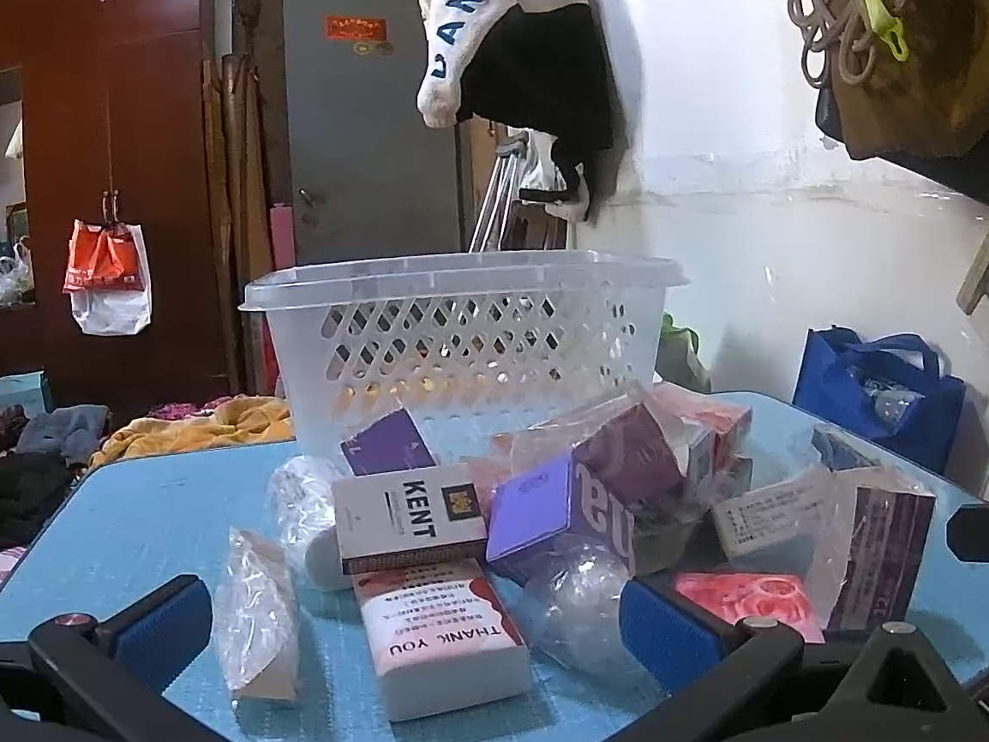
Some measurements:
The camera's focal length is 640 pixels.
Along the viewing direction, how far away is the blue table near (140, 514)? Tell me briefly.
I'd estimate 0.38m.
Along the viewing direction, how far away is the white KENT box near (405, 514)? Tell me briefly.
I'd estimate 0.25m.
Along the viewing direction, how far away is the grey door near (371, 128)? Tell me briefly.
I'd estimate 2.58m.
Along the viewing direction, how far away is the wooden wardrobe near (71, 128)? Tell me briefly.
I'd estimate 2.03m.
